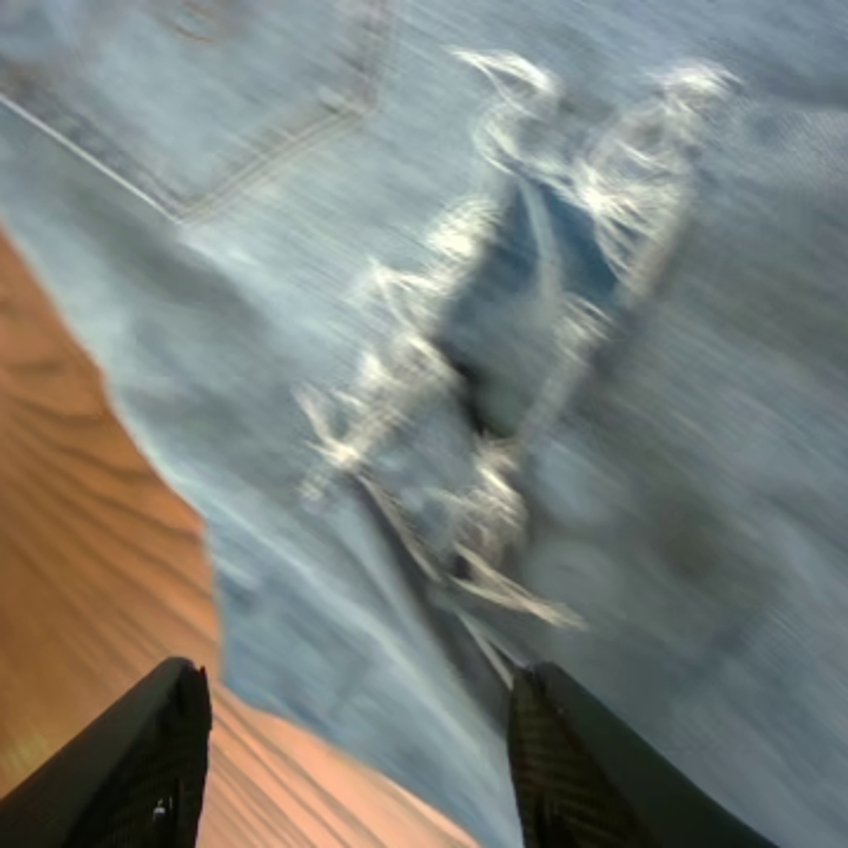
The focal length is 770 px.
Operator: Robot, is the light blue jeans at pixel column 585, row 302 under 0.09 metres from your finger tips?
Robot: no
Operator: Is the back pocket at pixel column 182, row 90 still farther away than 0.3 metres along the line the tool tip is pointing?
Robot: no
Operator: Is the back pocket at pixel column 182, row 90 positioned to the left or right of the gripper in this frame?
Robot: left
